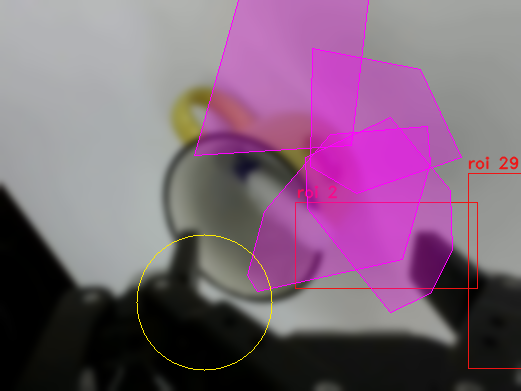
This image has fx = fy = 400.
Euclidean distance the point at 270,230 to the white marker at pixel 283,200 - 8.8 centimeters
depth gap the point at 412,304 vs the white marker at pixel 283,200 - 8.7 centimeters
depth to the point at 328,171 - 21.5 centimeters
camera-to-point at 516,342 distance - 8.9 centimeters
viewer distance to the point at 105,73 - 33.2 centimeters
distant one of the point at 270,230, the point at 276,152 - the point at 270,230
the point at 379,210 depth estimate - 26.3 centimeters
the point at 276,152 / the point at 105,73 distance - 22.0 centimeters
